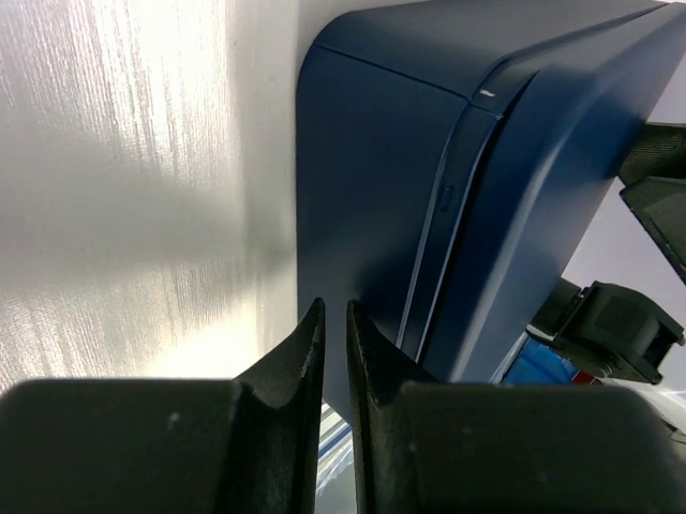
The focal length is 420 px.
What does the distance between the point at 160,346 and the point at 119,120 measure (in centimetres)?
7.4

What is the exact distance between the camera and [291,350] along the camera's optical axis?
9.6 centimetres

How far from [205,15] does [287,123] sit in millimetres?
39

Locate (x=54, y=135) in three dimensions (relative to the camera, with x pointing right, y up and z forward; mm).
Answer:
(-58, 25, 83)

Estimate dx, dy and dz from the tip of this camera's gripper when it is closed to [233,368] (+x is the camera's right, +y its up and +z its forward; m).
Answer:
(-0.042, -0.026, 0.022)

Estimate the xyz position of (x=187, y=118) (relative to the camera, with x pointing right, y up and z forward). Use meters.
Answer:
(-0.038, 0.034, 0.102)

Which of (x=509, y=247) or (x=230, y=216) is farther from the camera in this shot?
(x=230, y=216)

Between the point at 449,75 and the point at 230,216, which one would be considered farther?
the point at 230,216

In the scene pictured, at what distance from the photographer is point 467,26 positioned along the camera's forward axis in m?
0.114

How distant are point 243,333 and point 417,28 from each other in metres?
0.120

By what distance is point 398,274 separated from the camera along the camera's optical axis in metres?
0.123

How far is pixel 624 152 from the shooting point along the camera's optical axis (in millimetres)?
219

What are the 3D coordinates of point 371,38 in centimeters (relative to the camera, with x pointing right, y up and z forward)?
(0.7, 5.7, 10.8)

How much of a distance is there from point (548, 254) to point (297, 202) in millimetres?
105

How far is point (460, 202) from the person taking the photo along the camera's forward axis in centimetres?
9.9

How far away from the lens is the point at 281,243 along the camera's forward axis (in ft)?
0.502

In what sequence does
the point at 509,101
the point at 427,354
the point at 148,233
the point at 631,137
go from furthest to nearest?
the point at 631,137 > the point at 427,354 > the point at 148,233 > the point at 509,101

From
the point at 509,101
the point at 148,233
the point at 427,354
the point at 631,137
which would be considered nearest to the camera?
the point at 509,101

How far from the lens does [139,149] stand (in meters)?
0.097

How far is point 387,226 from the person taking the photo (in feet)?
0.387

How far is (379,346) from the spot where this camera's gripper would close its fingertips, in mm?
52

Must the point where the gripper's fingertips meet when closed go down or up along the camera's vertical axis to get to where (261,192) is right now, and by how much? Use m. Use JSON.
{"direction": "up", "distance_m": 0.039}

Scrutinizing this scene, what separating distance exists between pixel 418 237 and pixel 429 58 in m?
0.044

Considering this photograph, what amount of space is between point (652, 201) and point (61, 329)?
0.220 meters

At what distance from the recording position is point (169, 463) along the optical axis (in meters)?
0.030

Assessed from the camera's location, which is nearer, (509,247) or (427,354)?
(509,247)

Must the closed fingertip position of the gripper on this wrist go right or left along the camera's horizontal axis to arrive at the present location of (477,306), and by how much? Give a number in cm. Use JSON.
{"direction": "right", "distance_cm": 3.9}
